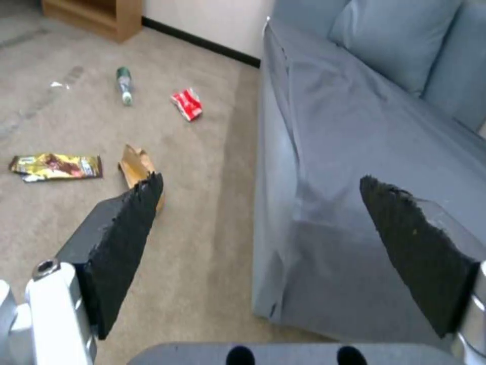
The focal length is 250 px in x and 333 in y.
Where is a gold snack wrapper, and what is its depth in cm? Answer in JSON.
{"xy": [43, 166], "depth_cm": 63.0}
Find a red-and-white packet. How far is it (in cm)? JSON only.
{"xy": [186, 100], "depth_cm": 106.0}
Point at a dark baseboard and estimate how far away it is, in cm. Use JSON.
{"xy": [149, 23], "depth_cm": 164.6}
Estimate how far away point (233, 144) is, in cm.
99.6
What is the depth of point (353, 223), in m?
0.340
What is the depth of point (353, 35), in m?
1.212
